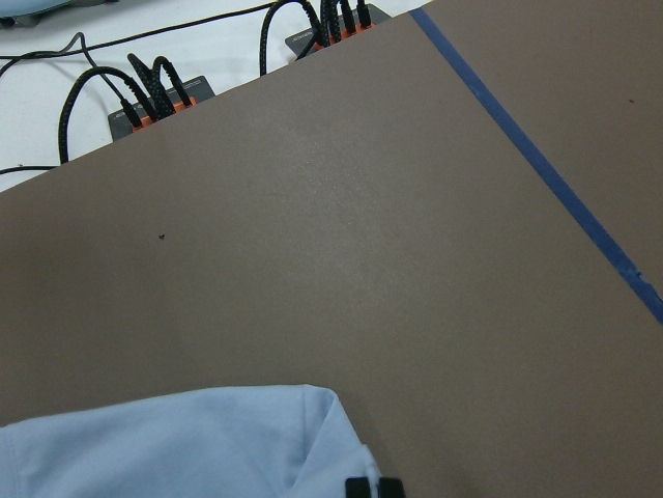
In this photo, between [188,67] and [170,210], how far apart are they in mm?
226

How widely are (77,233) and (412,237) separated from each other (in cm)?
19.5

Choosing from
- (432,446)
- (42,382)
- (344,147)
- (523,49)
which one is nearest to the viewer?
(432,446)

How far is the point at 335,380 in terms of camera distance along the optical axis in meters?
0.239

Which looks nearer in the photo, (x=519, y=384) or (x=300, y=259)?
(x=519, y=384)

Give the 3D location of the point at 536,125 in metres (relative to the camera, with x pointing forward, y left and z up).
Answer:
(0.293, -0.124, 0.075)

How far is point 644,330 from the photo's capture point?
0.240m

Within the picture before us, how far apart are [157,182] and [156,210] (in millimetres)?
19

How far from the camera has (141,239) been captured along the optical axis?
27.6 centimetres

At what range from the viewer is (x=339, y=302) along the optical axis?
255 millimetres

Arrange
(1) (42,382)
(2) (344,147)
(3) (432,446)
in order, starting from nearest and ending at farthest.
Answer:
(3) (432,446)
(1) (42,382)
(2) (344,147)

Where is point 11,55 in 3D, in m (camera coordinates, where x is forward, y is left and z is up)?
(0.483, 0.326, 0.195)

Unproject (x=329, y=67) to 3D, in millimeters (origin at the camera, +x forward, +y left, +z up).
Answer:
(321, 2, 120)

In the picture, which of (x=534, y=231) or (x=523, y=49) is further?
(x=523, y=49)

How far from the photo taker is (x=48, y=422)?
217 millimetres

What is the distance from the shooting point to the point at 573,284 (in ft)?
0.825

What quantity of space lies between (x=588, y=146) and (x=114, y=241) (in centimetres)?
28.5

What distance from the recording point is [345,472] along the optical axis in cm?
18.3

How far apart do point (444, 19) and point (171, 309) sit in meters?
0.264

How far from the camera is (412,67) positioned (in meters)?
0.317

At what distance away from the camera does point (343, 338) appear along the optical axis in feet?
0.810

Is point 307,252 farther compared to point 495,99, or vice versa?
point 495,99

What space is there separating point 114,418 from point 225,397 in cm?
5.1
